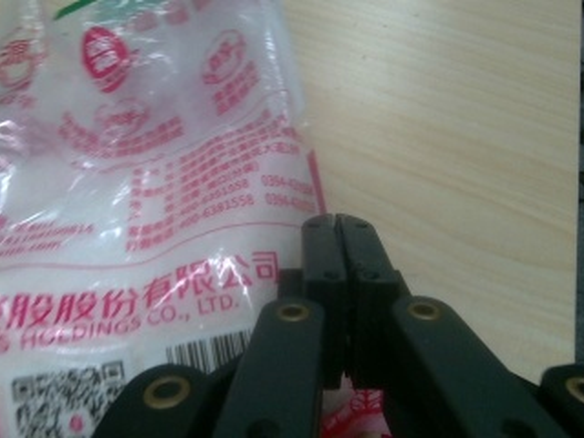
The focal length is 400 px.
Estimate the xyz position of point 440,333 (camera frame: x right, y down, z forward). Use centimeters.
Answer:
(2.4, 1.9, 6.4)

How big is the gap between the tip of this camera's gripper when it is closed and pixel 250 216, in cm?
2.4

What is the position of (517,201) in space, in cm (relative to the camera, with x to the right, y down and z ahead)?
(10.0, -0.8, 17.3)

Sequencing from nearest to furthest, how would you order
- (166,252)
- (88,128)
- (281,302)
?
1. (281,302)
2. (166,252)
3. (88,128)

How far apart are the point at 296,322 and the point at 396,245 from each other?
3.95 inches

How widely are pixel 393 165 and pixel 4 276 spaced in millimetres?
149

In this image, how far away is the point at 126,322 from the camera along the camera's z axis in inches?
3.99

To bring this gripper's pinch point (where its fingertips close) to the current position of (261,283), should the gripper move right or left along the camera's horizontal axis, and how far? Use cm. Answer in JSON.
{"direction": "left", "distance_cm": 1.8}

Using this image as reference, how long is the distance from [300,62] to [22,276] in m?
0.16

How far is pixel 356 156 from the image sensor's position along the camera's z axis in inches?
7.14

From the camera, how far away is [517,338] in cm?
14.2

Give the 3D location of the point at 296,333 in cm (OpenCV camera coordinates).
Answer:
(0.1, 1.9, 6.5)

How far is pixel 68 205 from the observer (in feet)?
0.47

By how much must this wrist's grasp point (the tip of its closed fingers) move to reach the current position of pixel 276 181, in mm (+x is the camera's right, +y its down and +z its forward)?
(-15, -19, 19)

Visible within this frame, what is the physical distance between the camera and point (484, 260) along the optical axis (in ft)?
0.52

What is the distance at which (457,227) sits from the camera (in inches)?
6.48

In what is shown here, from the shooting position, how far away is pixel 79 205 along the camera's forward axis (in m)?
0.14

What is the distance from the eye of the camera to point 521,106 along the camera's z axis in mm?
205

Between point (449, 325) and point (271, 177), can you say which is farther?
point (271, 177)

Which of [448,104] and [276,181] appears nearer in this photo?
[276,181]

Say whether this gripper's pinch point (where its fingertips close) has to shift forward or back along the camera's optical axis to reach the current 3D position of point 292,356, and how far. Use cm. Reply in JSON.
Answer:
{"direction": "back", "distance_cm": 5.3}

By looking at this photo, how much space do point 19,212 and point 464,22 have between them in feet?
0.84

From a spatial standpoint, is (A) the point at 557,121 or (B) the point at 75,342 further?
(A) the point at 557,121

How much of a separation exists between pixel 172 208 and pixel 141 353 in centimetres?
5.6

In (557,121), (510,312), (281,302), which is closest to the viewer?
(281,302)

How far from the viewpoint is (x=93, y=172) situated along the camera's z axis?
161 millimetres

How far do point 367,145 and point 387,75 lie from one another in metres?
0.05
